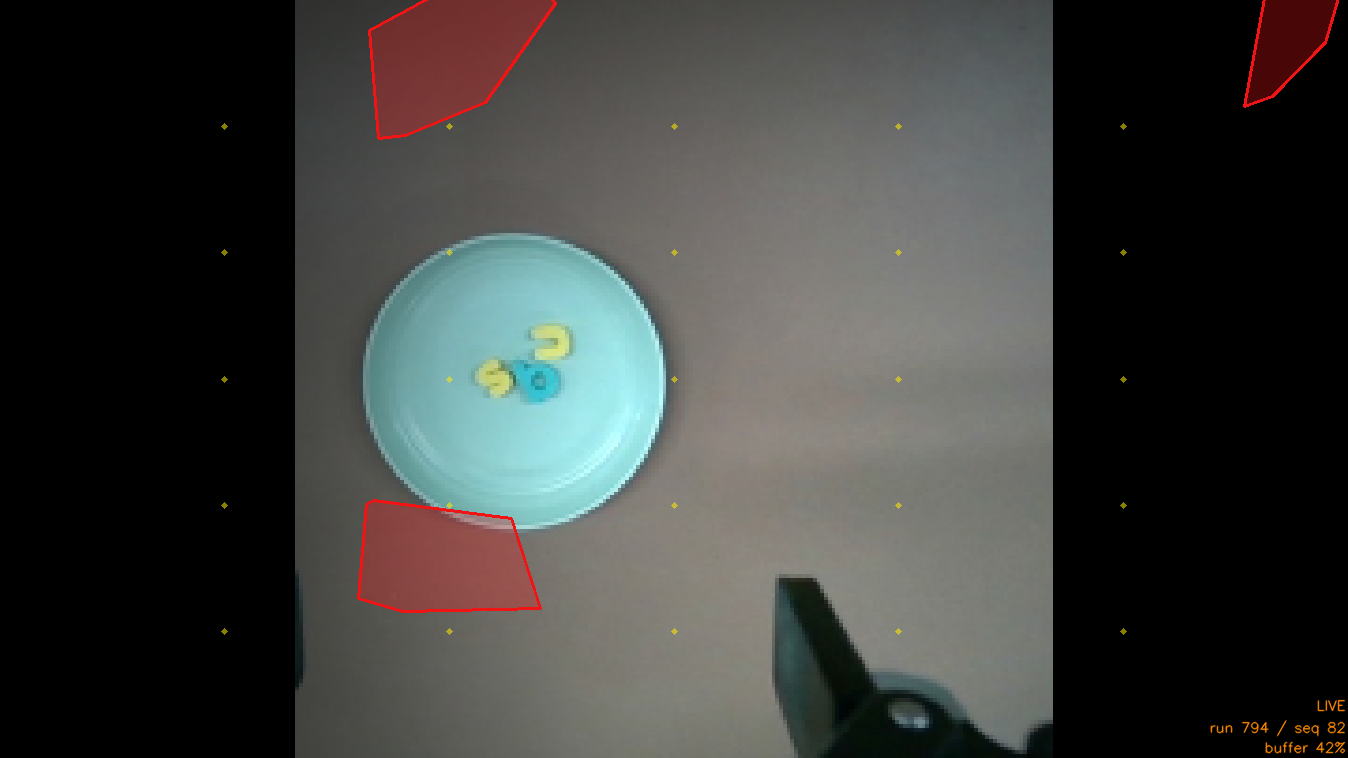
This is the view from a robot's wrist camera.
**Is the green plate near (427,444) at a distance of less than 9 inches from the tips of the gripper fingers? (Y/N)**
N

